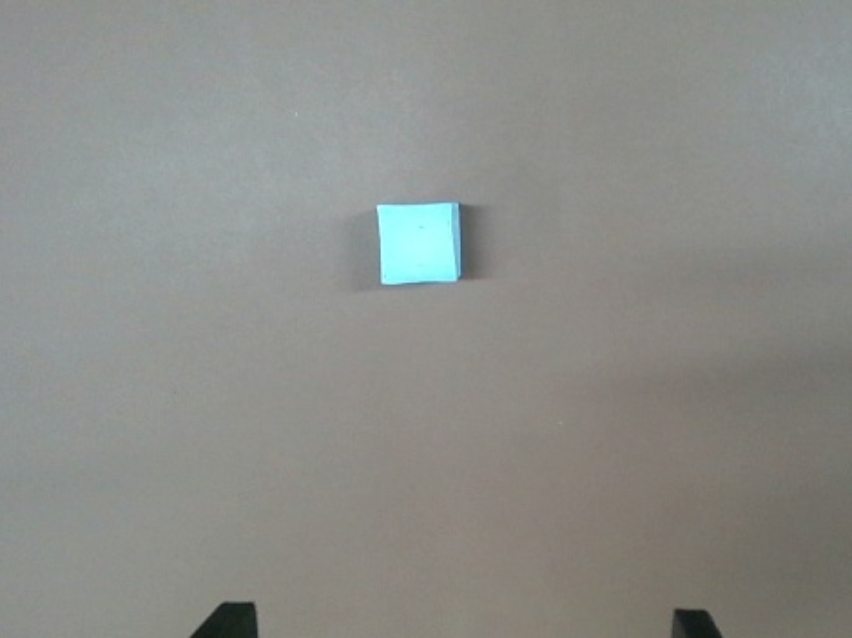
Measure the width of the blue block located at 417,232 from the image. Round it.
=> I'd estimate 6 centimetres.
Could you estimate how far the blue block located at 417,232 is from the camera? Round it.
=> Approximately 54 centimetres.
